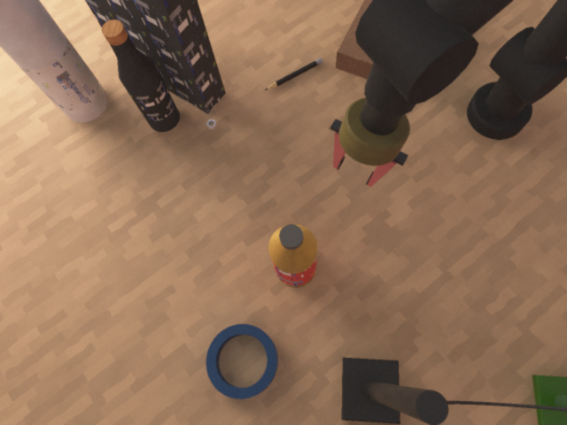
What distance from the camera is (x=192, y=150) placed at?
806 millimetres

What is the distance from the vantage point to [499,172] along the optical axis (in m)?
0.756

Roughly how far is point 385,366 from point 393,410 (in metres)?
0.060

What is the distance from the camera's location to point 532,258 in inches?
27.68

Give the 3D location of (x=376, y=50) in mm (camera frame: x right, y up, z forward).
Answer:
(86, 150, 411)

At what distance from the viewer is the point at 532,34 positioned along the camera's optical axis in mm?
621

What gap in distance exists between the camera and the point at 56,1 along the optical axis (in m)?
0.948

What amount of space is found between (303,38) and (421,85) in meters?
0.534

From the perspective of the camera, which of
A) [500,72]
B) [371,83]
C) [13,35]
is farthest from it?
[500,72]

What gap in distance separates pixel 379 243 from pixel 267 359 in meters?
0.254

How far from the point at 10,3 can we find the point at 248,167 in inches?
16.31

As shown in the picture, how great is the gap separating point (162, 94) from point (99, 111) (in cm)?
17.3

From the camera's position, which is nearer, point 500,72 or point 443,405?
point 443,405

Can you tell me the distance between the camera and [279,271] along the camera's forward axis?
2.060 ft

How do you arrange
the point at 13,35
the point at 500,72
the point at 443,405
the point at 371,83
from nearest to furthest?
the point at 443,405 → the point at 371,83 → the point at 13,35 → the point at 500,72

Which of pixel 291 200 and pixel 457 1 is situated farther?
pixel 291 200

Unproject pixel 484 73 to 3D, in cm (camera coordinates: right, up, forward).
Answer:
(37.2, 25.7, 82.4)

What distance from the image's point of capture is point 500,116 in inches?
29.33

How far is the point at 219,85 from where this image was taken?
0.808 meters

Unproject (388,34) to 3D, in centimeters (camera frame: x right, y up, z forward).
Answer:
(9.3, 15.9, 39.5)

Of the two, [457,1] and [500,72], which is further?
[500,72]

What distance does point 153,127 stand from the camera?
811mm

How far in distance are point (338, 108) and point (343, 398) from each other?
49.3cm
